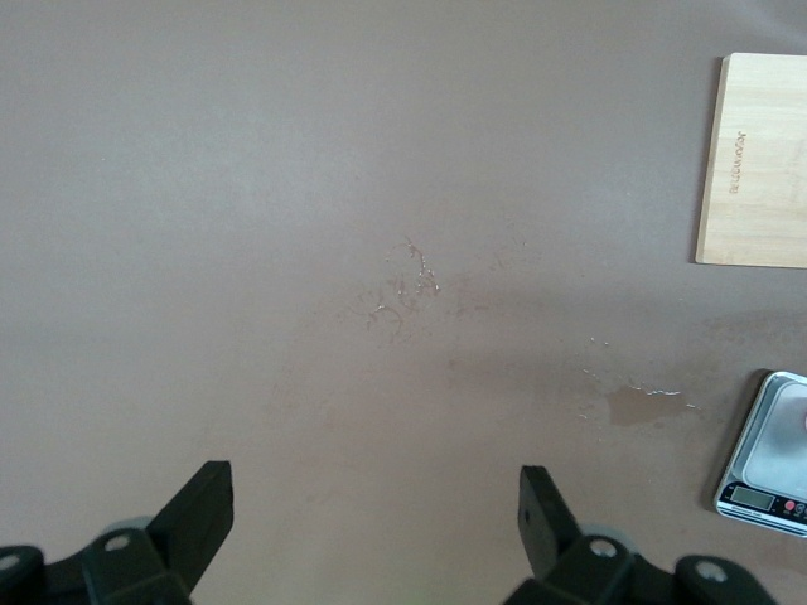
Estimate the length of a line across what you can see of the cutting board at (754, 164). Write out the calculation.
Real size ≈ 24.1 cm
Opposite edges: (751, 265), (759, 55)
Size in the image = √((759 − 751)² + (265 − 55)²) = 210 px
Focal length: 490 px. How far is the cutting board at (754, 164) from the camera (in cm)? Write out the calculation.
Distance = focal length × real size / size in the image = 490 × 24.1 / 210 = 56.2 cm
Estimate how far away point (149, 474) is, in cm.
63.6
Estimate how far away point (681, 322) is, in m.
0.61
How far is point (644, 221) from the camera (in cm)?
59.2
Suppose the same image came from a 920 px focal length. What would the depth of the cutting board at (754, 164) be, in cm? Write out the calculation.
Distance = focal length × real size / size in the image = 920 × 24.1 / 210 = 105.6 cm
